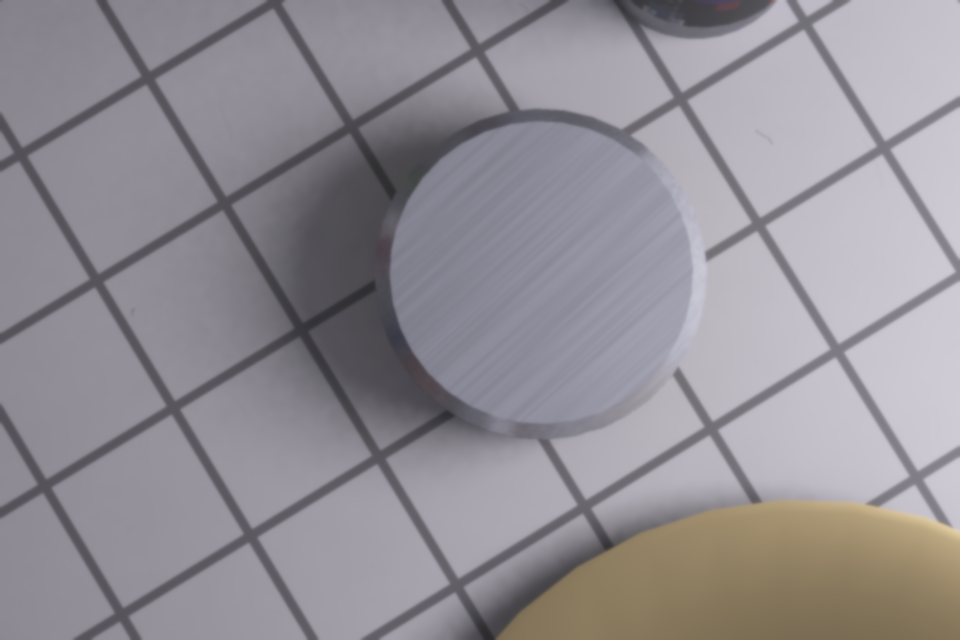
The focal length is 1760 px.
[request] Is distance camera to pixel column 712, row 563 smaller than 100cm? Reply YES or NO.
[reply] YES.
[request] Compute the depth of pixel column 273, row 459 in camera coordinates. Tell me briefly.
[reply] 47.8cm or so.
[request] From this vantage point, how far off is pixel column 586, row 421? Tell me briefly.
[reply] Pixel column 586, row 421 sits about 44.5cm away.
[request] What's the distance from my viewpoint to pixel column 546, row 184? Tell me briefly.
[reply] Estimated at 44.7cm.
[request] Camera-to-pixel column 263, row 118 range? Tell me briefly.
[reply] Maybe 48.3cm.
